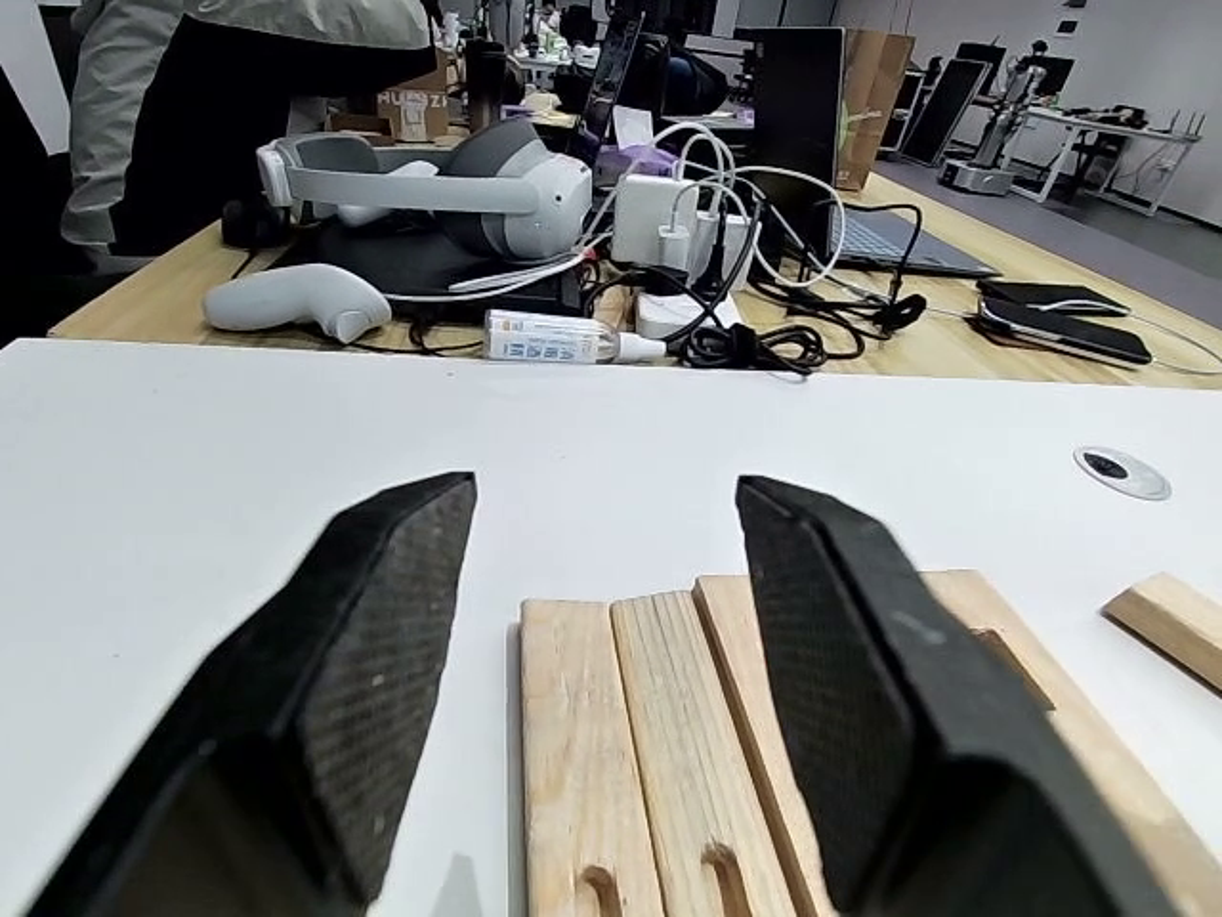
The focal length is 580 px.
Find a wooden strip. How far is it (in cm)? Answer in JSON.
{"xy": [592, 868], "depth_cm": 16.1}
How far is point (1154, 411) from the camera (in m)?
0.48
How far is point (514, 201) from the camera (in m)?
0.47
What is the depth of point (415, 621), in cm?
7.5
